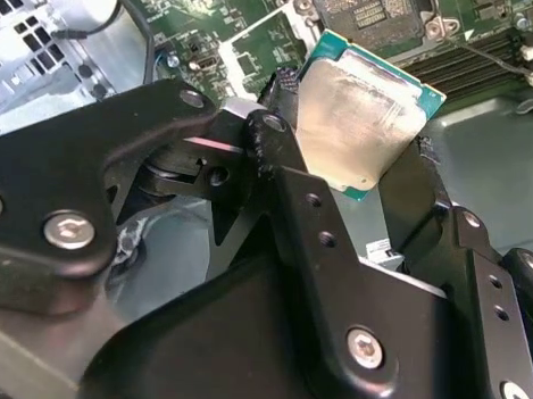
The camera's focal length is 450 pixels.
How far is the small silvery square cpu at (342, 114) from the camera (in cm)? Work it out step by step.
Actual span ≈ 4.0 cm
Endpoints: (298, 89), (403, 149)
Span in pixels = √((403 - 298)² + (149 - 89)²) = 121 px
Depth = focal length · actual span / span in pixels = 450 · 4.0 / 121 = 14.9 cm
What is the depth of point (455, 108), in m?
0.324
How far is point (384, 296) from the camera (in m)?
0.083
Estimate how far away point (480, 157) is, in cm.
28.7
